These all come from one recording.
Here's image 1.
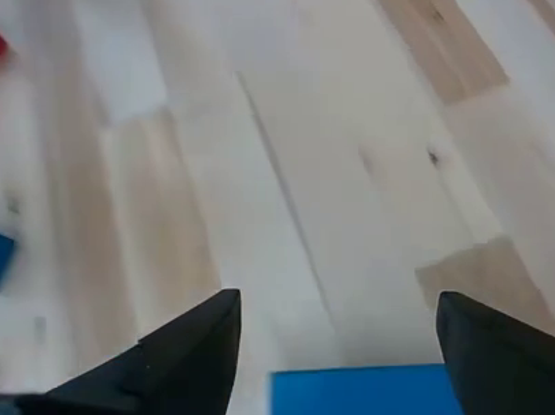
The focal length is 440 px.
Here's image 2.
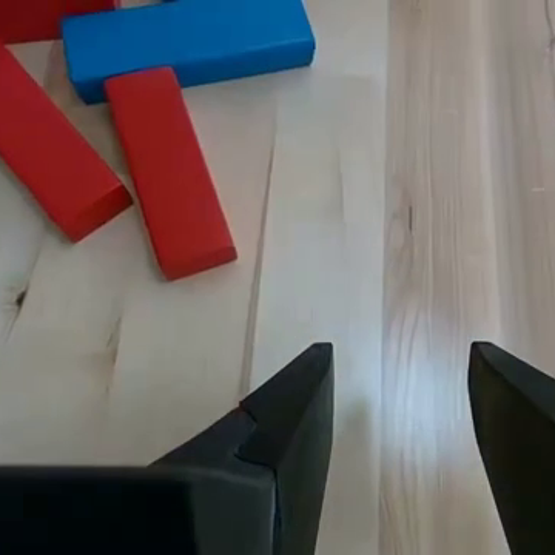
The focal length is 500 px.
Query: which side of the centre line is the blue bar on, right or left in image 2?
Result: Left
